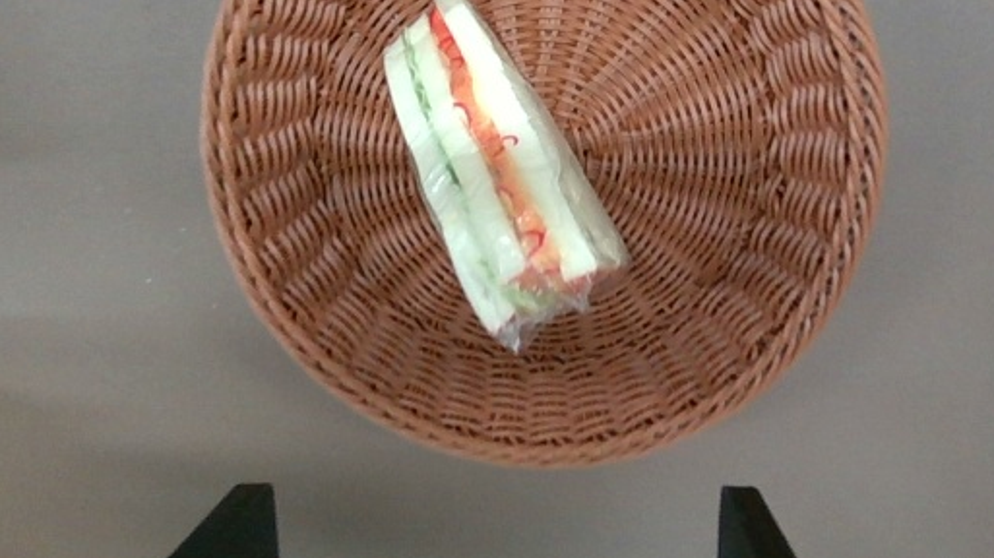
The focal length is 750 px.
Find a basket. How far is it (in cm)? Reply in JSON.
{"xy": [690, 150], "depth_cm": 36.0}
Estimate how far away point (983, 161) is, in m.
0.375
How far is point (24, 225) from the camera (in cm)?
38.7
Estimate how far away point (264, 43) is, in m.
0.315
